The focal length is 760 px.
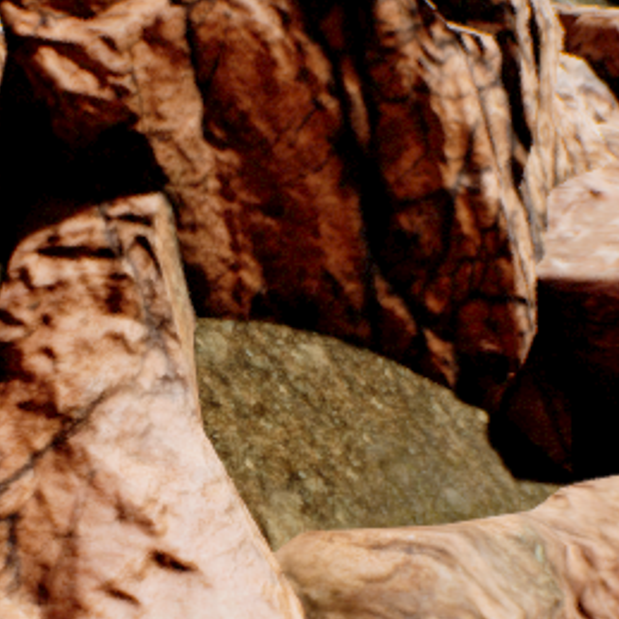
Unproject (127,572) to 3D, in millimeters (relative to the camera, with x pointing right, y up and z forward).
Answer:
(-2862, -4139, 11262)

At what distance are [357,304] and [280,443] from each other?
4.27m

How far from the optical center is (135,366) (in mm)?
14151

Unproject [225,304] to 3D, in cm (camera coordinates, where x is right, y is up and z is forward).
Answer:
(-199, 2, 1747)

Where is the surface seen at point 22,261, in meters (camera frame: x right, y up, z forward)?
(-5.93, 0.95, 15.33)

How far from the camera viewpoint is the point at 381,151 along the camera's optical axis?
735 inches

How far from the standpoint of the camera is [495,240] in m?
19.9

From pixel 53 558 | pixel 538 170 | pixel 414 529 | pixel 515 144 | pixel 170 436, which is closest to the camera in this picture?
pixel 53 558

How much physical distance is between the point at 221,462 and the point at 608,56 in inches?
960

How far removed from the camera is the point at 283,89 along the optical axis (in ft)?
58.4

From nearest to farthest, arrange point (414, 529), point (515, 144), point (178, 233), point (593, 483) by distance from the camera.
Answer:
point (414, 529) → point (178, 233) → point (593, 483) → point (515, 144)

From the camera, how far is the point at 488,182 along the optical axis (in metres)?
19.8

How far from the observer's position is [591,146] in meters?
27.1

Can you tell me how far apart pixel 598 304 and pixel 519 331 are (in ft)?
6.78

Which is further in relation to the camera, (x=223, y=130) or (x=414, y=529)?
(x=223, y=130)

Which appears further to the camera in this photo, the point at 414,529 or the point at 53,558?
the point at 414,529

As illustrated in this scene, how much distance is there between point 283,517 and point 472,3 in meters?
13.6

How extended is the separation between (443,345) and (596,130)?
1263 cm

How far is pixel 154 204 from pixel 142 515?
6941 mm

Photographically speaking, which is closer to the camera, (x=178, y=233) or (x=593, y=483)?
(x=178, y=233)

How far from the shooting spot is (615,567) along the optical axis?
17.5m

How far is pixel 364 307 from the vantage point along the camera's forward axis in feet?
61.6

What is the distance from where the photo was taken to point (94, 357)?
1394cm
